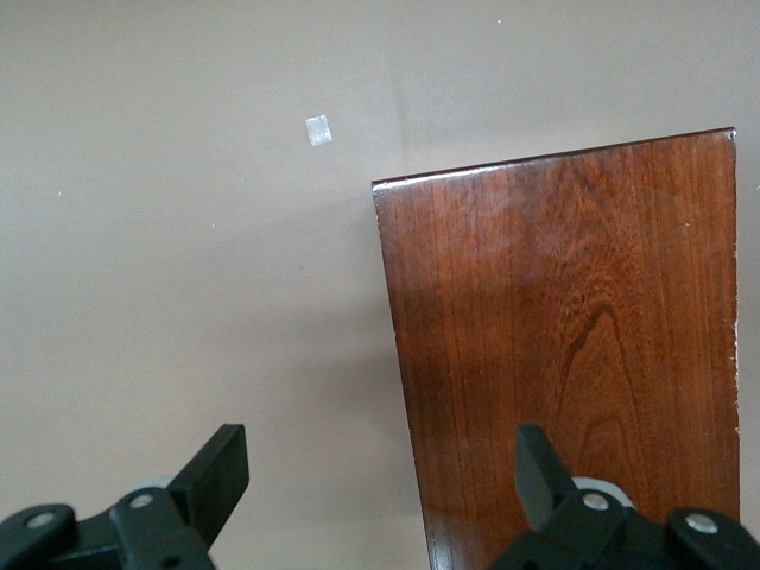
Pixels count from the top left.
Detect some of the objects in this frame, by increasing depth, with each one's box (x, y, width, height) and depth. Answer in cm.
- brown wooden board: [373, 129, 366, 441], 33.8 cm
- white tape piece: [305, 115, 27, 31], 51.4 cm

